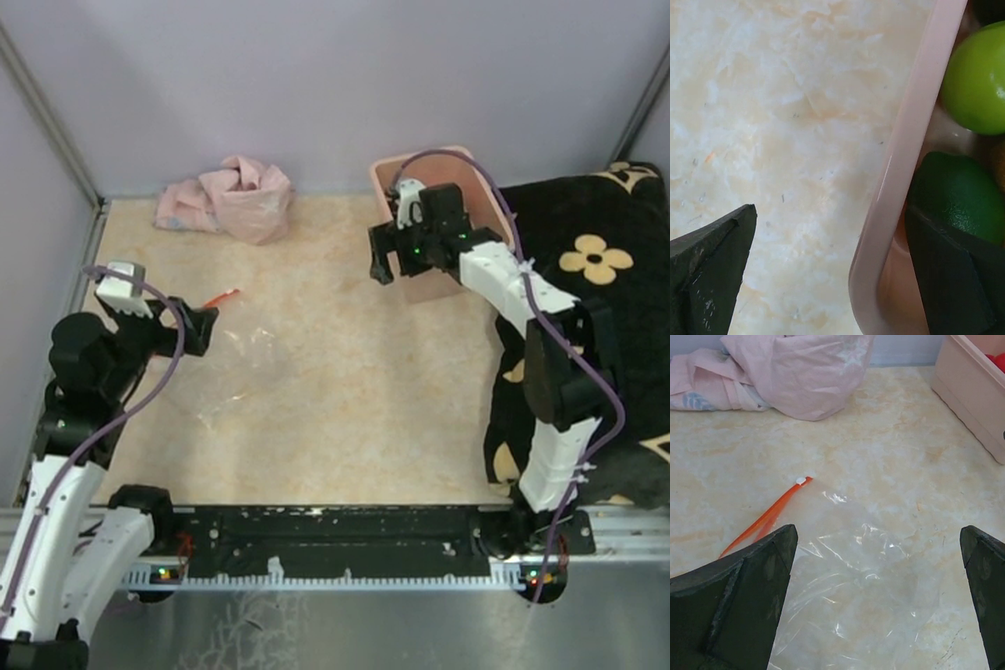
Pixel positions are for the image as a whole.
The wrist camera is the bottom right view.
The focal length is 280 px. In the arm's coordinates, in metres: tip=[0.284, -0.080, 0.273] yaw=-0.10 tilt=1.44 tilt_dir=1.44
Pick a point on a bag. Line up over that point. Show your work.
Bag: pixel (851, 590)
Where the gripper would land: (847, 618)
Gap right in the picture ≈ 0.004 m
Gap up in the picture ≈ 0.035 m
Picture right, in the arm's axes = (cos(yaw), sin(yaw)) = (cos(-0.10), sin(-0.10)) = (0.995, -0.100)
Picture up, in the arm's axes = (-sin(yaw), cos(yaw)) = (0.100, 0.995)
Move = gap right · picture right + gap up · picture up = 0.004 · (0.995, -0.100) + 0.035 · (0.100, 0.995) = (0.007, 0.034) m
Goal = tip + move = (0.284, -0.080) + (0.007, 0.034) = (0.291, -0.046) m
Distance to move = √(0.007² + 0.034²) = 0.035 m
Lined up to begin with (within 0.02 m)? 0.035 ≥ 0.02, so no
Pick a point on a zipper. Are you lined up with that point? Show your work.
Zipper: pixel (765, 518)
Where the gripper would land: (847, 618)
Gap right in the picture ≈ -0.127 m
Gap up in the picture ≈ 0.126 m
Picture right, in the arm's axes = (cos(yaw), sin(yaw)) = (cos(-0.10), sin(-0.10)) = (0.995, -0.100)
Picture up, in the arm's axes = (-sin(yaw), cos(yaw)) = (0.100, 0.995)
Move = gap right · picture right + gap up · picture up = -0.127 · (0.995, -0.100) + 0.126 · (0.100, 0.995) = (-0.114, 0.138) m
Goal = tip + move = (0.284, -0.080) + (-0.114, 0.138) = (0.170, 0.058) m
Distance to move = √((-0.114)² + 0.138²) = 0.179 m
Lined up (within 0.02 m)? 0.179 ≥ 0.02, so no
